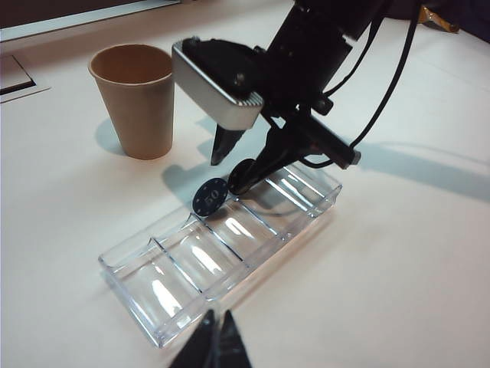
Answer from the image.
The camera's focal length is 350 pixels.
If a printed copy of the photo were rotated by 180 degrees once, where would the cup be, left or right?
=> Right.
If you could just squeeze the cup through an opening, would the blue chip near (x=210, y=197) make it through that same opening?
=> Yes.
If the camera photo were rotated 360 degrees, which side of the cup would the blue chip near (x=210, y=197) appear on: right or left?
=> Right.
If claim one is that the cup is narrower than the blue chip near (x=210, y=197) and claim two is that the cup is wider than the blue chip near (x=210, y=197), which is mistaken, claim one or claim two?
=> Claim one.
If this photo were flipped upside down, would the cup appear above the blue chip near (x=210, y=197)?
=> No.
